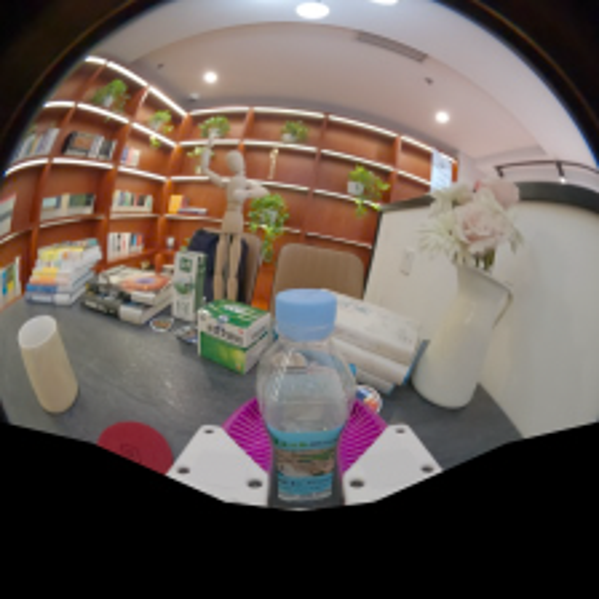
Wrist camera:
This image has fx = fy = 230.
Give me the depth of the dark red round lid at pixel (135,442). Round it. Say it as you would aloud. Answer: fifteen centimetres
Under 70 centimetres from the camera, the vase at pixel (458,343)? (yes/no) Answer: yes
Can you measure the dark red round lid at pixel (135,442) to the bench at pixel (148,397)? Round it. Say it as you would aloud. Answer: eight centimetres
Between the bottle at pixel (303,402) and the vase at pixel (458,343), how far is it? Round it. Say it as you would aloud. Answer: twenty-nine centimetres
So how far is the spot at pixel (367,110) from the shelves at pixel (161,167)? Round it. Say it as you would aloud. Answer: two hundred thirty-one centimetres
